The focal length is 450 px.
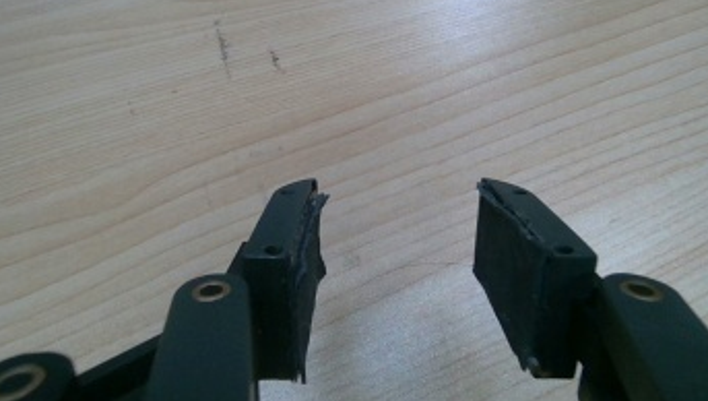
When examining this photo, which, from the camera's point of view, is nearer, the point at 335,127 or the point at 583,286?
the point at 583,286

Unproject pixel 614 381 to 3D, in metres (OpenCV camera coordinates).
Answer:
(0.037, 0.026, 0.065)

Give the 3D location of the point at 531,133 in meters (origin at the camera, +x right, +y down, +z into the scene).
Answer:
(0.066, -0.025, 0.167)

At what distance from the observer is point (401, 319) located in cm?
13.4

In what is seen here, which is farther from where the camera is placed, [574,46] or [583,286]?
[574,46]

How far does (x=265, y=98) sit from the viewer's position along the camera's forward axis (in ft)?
0.605

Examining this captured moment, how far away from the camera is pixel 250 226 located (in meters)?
0.154

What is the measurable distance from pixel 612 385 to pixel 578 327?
0.010 m

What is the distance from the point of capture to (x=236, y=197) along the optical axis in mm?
160

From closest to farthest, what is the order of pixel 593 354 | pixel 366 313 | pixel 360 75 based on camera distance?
pixel 593 354 → pixel 366 313 → pixel 360 75

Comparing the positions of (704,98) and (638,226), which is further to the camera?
(704,98)

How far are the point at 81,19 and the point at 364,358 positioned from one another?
215 millimetres

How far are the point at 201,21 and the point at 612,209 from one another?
0.194 meters

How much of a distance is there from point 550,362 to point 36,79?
0.230m

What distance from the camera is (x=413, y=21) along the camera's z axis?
20.4 centimetres

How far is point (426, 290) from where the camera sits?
138mm

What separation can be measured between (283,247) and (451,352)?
74 millimetres

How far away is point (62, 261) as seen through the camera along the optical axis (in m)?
0.151

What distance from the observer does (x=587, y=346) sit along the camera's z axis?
72 mm

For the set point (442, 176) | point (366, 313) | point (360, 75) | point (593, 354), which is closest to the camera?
point (593, 354)

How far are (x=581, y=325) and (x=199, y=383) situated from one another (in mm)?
59

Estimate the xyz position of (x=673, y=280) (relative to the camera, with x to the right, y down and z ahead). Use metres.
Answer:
(0.097, 0.024, 0.135)

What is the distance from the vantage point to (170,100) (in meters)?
0.187
